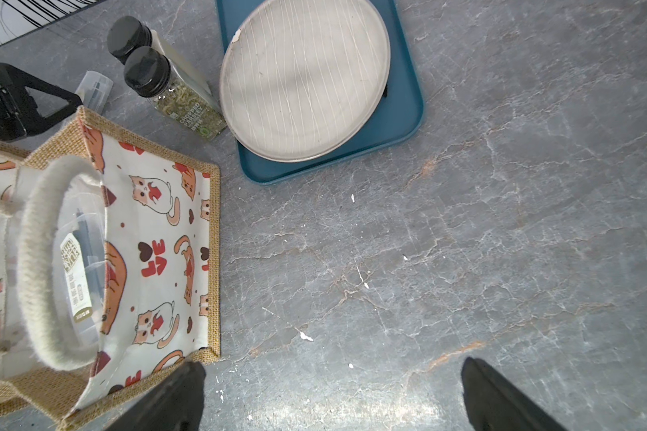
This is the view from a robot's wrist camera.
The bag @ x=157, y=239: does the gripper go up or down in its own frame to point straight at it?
down
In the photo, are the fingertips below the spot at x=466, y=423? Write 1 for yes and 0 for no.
0
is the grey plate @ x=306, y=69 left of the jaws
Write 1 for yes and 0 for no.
1
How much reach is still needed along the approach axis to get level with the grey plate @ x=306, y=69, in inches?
12
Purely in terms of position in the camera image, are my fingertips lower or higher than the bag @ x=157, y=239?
lower
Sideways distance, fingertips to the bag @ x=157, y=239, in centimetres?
left: 16
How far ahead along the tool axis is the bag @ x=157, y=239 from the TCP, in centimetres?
14
